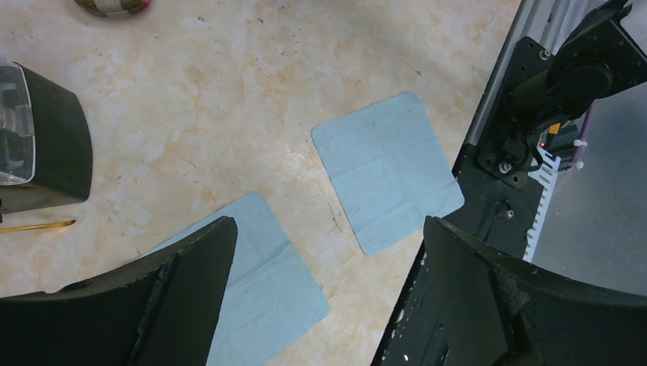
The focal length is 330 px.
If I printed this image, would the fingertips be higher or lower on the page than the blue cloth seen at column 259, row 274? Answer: higher
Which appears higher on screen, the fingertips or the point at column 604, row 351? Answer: the fingertips
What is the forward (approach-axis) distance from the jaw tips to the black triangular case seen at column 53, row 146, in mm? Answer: about 81 mm
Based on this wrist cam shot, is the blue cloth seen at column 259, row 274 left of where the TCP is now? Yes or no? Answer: yes
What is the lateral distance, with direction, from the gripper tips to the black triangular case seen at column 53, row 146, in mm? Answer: 188 mm left
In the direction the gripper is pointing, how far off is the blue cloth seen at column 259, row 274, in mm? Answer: about 45 mm
